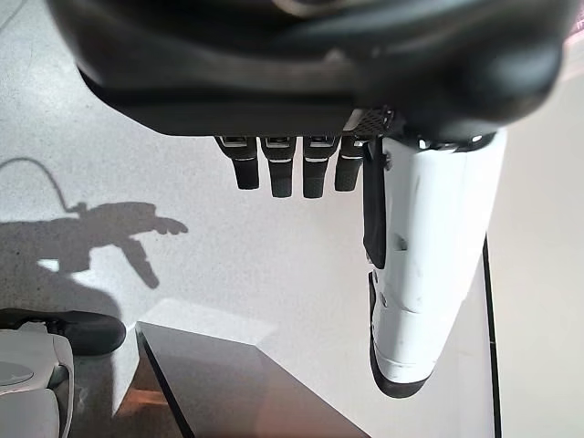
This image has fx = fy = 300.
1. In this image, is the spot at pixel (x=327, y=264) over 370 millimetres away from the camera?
yes
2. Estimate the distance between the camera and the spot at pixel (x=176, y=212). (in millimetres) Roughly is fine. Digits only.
621
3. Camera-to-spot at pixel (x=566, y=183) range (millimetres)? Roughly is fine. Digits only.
1398
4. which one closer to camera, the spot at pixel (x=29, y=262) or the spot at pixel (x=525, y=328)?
spot at pixel (x=29, y=262)
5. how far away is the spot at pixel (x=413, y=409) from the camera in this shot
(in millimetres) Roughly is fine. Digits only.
1042
